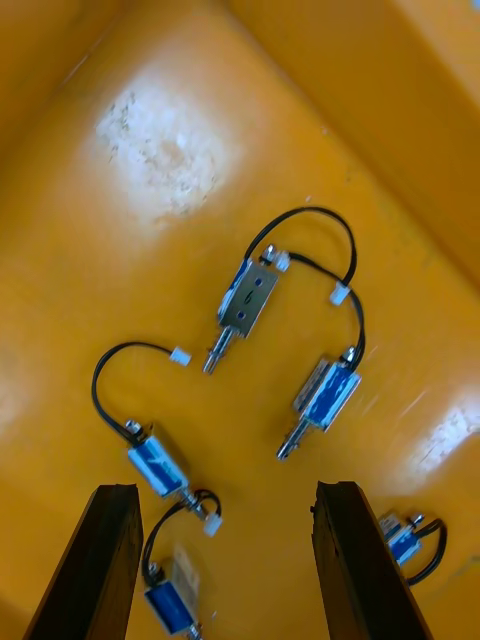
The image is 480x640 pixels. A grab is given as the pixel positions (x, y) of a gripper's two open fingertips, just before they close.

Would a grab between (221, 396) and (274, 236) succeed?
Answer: No

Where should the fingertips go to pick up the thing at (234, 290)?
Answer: [[195, 296], [271, 333]]

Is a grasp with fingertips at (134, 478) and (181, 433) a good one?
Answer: Yes

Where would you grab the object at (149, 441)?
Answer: [[131, 486], [197, 438]]

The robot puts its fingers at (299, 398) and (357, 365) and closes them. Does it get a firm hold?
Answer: No

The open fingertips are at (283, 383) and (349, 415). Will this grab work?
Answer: Yes

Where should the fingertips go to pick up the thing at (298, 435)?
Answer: [[288, 364], [371, 386]]

